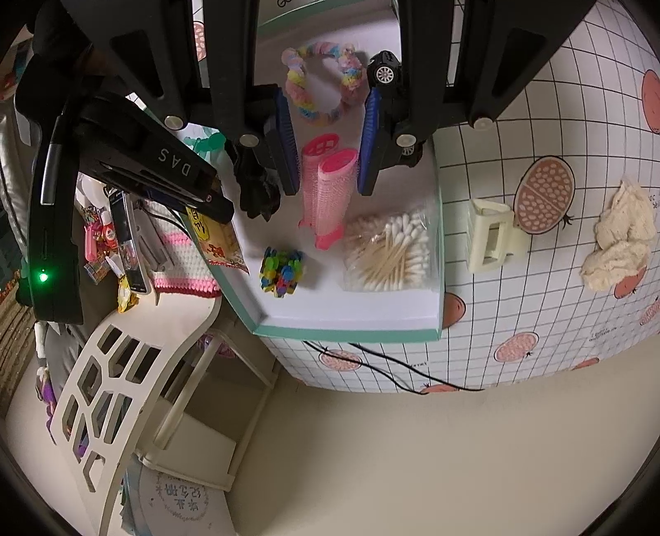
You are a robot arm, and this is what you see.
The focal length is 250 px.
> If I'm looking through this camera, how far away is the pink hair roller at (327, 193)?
Depth: 11.6 cm.
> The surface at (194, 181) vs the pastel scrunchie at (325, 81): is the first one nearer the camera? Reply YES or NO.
YES
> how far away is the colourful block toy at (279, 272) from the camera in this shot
22.7 cm.
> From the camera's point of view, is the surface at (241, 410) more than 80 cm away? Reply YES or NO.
NO
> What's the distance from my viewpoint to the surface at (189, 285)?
Maybe 35.3 cm.
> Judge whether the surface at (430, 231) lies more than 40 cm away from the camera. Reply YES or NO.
NO
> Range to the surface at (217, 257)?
Roughly 20.3 cm from the viewpoint.
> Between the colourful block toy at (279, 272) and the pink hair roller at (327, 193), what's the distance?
Estimated: 12.8 cm.
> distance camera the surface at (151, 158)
About 8.1 cm.
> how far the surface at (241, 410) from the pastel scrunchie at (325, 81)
I'd say 60.5 cm.
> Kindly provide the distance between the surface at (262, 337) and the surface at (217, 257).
About 22.2 cm apart.
